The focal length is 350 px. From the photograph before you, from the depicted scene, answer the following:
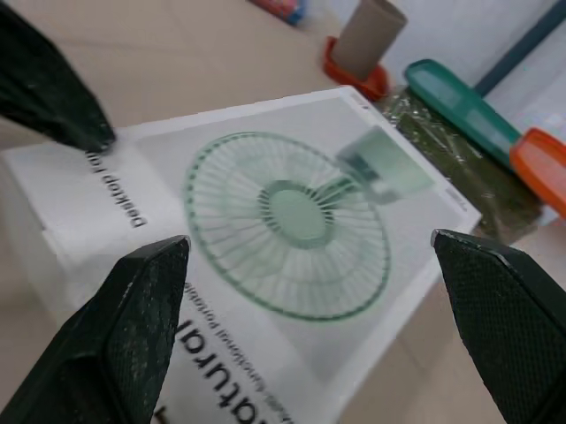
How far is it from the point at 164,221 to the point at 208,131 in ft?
0.20

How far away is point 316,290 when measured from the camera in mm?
149

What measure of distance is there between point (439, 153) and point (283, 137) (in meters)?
0.28

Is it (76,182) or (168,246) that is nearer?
(168,246)

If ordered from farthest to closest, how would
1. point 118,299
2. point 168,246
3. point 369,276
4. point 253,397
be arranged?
point 369,276, point 253,397, point 168,246, point 118,299

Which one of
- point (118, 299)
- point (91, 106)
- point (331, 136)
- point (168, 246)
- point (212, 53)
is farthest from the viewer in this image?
point (212, 53)

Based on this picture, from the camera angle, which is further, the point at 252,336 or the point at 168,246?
the point at 252,336

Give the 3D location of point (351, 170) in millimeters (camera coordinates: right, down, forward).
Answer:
(41, -27, 214)

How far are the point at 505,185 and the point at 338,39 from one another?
321mm

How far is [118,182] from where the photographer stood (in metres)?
0.14

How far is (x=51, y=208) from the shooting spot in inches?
4.73

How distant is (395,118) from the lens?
43.1cm

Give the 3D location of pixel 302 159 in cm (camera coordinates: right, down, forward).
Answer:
(1.0, -3.2, 19.9)

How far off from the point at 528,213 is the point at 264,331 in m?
0.36

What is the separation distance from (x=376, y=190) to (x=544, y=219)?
0.880 feet

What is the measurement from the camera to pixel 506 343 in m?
0.07

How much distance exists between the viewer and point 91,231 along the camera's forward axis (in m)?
0.12

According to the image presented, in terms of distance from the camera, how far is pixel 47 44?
13.1 cm

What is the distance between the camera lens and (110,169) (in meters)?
0.14

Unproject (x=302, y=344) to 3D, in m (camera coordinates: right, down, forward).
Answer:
(0.006, 0.049, 0.131)

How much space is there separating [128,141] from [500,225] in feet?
1.29

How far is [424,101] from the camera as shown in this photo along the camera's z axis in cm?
40.7

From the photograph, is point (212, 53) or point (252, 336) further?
point (212, 53)
